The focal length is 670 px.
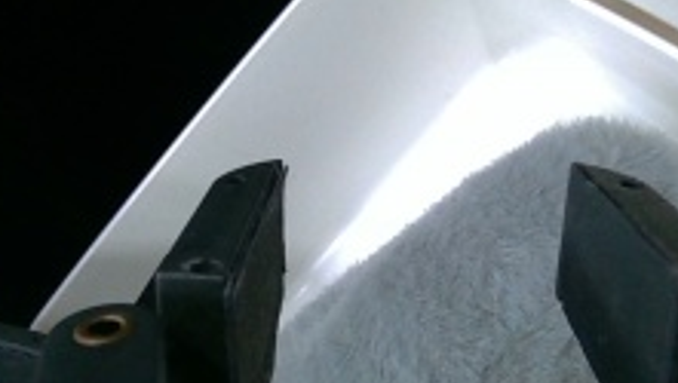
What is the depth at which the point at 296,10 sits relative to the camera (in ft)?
0.82

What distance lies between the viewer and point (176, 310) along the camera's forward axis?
0.07m

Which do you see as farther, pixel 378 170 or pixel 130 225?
pixel 378 170

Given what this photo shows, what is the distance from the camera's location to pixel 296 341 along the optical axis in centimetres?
23.0

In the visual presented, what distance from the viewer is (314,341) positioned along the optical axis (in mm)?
219

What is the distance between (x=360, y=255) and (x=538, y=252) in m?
0.14

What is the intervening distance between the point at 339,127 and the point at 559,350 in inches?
5.75

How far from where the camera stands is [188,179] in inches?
10.91

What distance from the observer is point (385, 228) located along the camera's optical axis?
0.31 metres

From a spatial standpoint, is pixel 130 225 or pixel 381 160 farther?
pixel 381 160

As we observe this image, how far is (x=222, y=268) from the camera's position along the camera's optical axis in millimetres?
73

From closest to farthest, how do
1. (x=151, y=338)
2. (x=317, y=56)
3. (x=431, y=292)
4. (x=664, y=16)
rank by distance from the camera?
(x=151, y=338), (x=664, y=16), (x=431, y=292), (x=317, y=56)

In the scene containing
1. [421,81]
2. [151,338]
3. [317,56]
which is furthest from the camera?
[421,81]

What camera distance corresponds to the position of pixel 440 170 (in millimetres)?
303

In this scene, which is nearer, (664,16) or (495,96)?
(664,16)

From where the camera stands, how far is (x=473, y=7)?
0.871 ft

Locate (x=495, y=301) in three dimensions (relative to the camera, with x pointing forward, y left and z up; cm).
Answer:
(18.3, -4.3, -3.0)

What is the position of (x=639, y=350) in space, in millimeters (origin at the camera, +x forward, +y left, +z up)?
(79, -36, -19)

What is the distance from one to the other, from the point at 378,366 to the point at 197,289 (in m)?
0.13

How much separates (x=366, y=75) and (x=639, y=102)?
10.6cm

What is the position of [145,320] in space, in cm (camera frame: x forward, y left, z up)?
(7.1, 2.0, -1.3)

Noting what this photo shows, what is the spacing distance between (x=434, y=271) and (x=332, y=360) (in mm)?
42

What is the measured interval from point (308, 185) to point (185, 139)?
0.194ft
